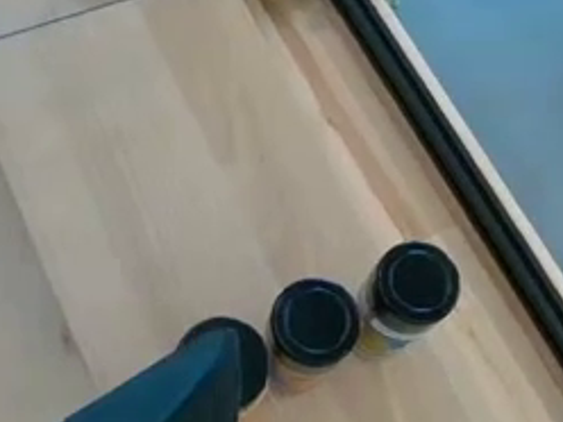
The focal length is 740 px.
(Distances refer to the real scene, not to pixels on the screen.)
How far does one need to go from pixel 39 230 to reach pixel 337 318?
0.214 m

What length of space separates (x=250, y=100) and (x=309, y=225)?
0.100m

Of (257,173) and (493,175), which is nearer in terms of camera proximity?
(257,173)

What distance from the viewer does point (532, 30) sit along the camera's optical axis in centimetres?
162.7

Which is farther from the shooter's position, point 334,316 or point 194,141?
point 194,141

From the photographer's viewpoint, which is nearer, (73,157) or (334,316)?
(334,316)

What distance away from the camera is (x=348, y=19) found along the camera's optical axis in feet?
1.971

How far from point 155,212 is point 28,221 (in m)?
0.077

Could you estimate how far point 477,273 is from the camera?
53.3 cm

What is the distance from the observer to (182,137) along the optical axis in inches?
19.78

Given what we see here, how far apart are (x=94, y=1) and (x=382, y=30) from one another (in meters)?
0.226

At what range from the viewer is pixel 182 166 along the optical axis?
495 mm

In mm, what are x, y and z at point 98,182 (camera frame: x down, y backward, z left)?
(-18, -486, 116)

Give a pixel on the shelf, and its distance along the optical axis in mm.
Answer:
[101,164], 490 mm

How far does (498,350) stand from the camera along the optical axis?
512 mm

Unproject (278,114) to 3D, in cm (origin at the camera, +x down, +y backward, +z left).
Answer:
(-6.7, -51.5, 0.1)

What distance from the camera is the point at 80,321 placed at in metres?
0.452

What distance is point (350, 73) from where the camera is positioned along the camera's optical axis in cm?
58.5
